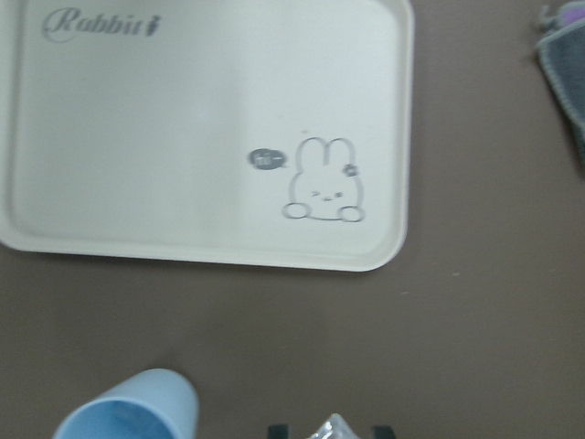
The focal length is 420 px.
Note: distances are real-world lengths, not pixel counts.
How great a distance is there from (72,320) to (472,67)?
360 millimetres

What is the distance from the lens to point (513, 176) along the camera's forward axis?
1.067 ft

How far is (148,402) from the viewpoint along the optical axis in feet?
0.80

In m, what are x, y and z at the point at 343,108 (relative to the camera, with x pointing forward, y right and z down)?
(0.323, 0.038, -0.084)

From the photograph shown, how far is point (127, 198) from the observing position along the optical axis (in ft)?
1.04

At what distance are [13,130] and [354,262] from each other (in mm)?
274

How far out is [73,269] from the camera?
31.6cm

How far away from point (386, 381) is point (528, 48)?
280 millimetres

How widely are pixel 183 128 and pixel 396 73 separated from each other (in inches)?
6.61

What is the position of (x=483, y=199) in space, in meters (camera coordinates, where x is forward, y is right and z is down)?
(0.324, 0.145, -0.014)

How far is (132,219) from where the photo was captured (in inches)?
12.50

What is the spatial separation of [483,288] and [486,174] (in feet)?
0.29

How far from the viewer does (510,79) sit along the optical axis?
0.33m

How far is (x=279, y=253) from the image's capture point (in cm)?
31.9

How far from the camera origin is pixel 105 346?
0.32 meters

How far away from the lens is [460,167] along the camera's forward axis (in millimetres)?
325

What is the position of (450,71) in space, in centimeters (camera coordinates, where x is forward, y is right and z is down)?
(32.6, 12.1, -11.3)

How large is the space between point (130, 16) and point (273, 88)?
122 mm
